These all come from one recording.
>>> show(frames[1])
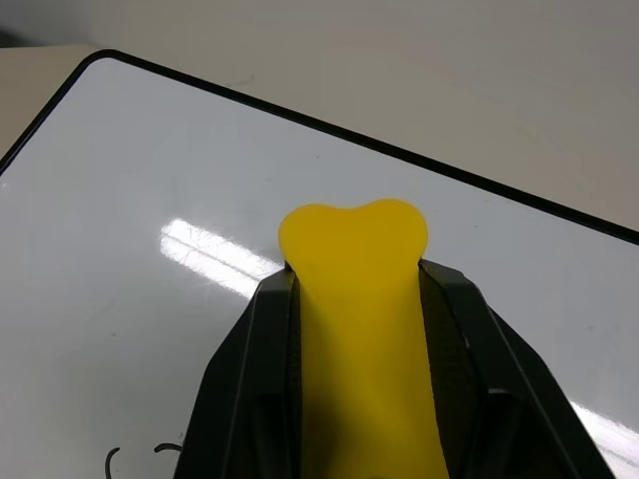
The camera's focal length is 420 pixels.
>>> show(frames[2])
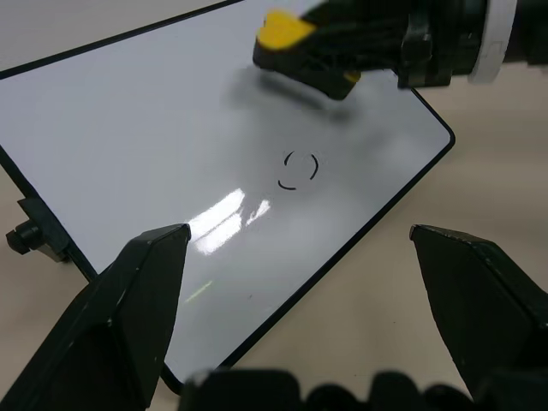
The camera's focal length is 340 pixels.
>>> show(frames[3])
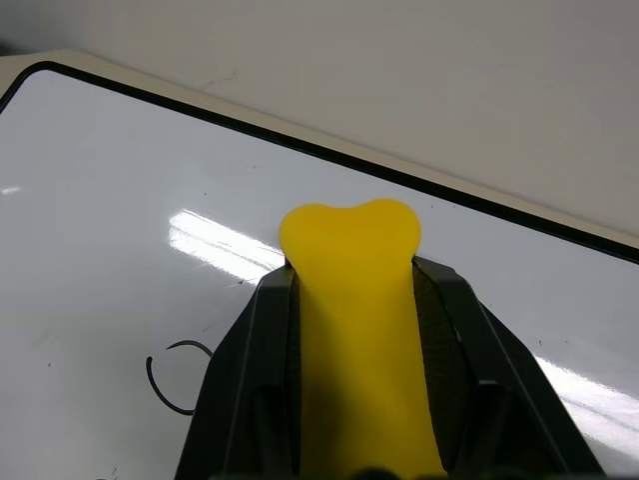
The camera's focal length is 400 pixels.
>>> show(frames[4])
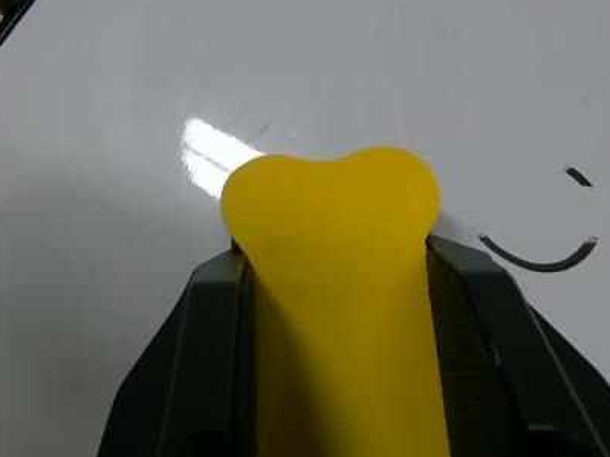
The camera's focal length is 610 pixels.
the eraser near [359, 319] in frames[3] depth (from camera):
9.2 centimeters
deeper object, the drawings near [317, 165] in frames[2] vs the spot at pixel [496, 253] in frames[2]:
The drawings near [317, 165] in frames[2]
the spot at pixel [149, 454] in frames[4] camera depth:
6.2 centimeters
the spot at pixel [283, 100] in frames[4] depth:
12.1 centimeters
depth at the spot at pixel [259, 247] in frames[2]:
20.1 centimeters
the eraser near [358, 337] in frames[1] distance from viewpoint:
9.2 centimeters
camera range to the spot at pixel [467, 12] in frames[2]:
16.2 centimeters
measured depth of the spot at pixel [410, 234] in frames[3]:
10.1 centimeters
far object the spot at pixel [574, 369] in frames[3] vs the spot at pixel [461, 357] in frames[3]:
The spot at pixel [574, 369] in frames[3]
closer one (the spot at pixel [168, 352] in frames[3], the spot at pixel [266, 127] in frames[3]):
The spot at pixel [168, 352] in frames[3]
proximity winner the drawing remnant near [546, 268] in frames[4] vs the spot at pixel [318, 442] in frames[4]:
The spot at pixel [318, 442] in frames[4]
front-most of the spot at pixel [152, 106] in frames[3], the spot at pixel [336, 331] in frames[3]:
The spot at pixel [336, 331] in frames[3]
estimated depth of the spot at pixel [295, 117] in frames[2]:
24.1 centimeters
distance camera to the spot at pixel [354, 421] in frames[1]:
8.5 centimeters
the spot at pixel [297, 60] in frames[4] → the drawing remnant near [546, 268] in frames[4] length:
6.2 centimeters
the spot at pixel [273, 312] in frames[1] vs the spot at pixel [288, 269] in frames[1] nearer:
The spot at pixel [273, 312] in frames[1]
